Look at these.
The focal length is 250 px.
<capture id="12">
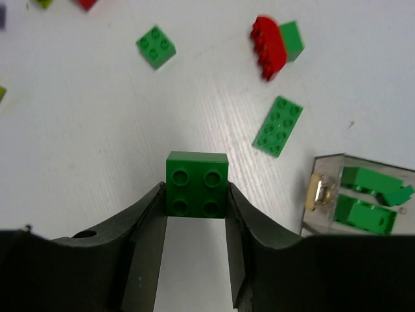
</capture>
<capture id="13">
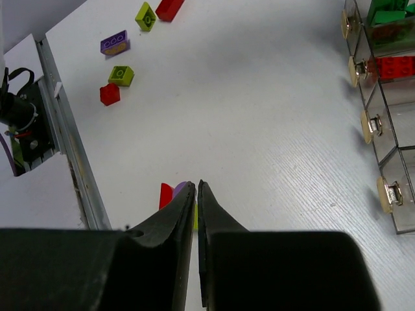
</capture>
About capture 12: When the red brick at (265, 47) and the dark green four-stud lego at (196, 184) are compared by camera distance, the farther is the red brick.
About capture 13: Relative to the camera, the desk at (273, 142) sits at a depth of 35.9 centimetres.
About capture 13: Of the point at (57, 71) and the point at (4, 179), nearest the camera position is the point at (4, 179).
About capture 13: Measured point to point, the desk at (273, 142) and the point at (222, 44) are 21.7 centimetres apart.
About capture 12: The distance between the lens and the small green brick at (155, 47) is 27.9 centimetres.
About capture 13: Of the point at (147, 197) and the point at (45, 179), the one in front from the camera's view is the point at (147, 197).
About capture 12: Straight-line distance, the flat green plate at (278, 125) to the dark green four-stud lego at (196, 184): 18.3 centimetres.
